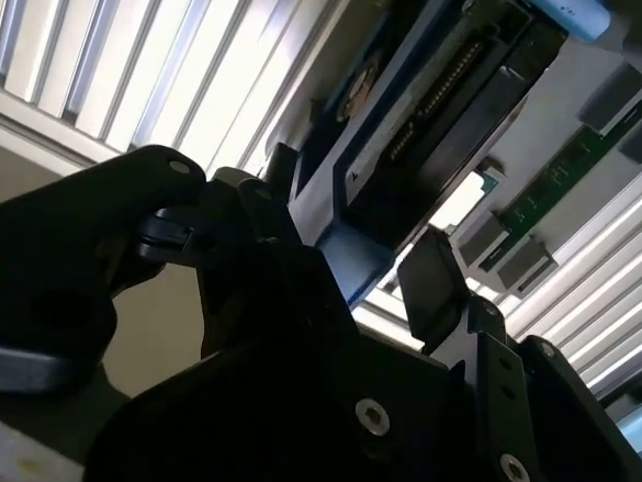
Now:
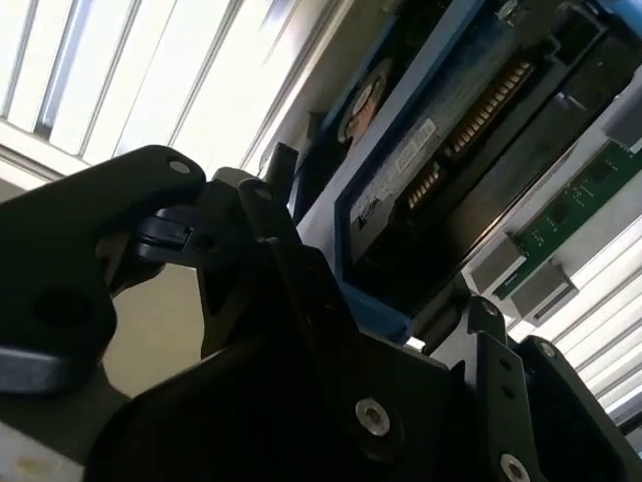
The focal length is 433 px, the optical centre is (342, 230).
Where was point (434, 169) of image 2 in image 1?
[409, 127]
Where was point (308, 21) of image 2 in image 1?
[310, 18]
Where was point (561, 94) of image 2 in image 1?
[503, 67]
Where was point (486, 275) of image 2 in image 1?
[473, 249]
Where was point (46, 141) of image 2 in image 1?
[72, 126]
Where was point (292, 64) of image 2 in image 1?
[294, 60]
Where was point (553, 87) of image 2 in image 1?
[498, 61]
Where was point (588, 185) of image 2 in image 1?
[565, 165]
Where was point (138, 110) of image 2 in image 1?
[156, 98]
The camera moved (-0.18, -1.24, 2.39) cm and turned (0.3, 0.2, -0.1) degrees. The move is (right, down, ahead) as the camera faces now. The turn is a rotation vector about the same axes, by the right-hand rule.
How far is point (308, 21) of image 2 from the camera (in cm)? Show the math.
In image 1: (310, 18)
Lens distortion: small
With the camera's turn undone = (310, 18) rotated by (-0.3, -0.2, 0.1) degrees = (309, 21)
Disparity in x = 309 - 308 = 1 px, too small to triangulate
Depth by eye ≈ 20.8 cm
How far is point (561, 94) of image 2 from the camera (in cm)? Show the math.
In image 1: (503, 67)
Lens distortion: small
With the camera's turn undone = (503, 67) rotated by (-0.3, -0.2, 0.1) degrees = (501, 70)
Disparity in x = 501 - 561 = -60 px
Pixels from centre = 501 - 342 = 159 px
Depth = (focal length · move right - pixels from centre · move ahead) / disparity = (433 · (-0.18) - 159 · 2.39) / (-60) = (-77.94 - 380.01) / (-60) = -457.95 / (-60) = 7.6 cm
